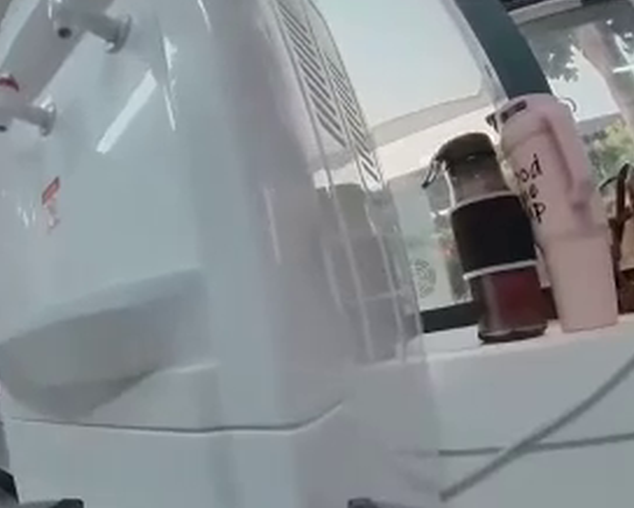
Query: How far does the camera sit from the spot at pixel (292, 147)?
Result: 15.6 centimetres
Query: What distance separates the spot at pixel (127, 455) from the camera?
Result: 11.8 centimetres
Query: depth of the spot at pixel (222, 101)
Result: 12.0 centimetres
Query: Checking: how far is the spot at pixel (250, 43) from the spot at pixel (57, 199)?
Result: 18.1 centimetres
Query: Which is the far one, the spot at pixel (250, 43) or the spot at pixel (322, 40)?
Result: The spot at pixel (322, 40)
